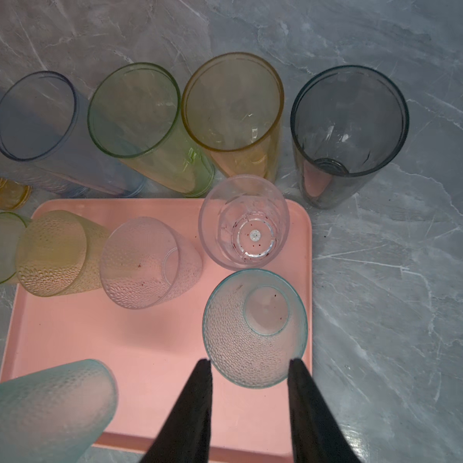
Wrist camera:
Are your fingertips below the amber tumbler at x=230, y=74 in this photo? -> Yes.
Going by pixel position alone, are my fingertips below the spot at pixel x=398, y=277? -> Yes.
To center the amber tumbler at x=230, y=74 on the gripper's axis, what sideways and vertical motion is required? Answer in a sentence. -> Aligning the claw with the amber tumbler at x=230, y=74 in the gripper's own frame takes 2.3 cm to the left and 9.7 cm up.
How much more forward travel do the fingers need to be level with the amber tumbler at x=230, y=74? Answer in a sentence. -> The along-axis distance from the fingertips to the amber tumbler at x=230, y=74 works out to 18.8 cm.
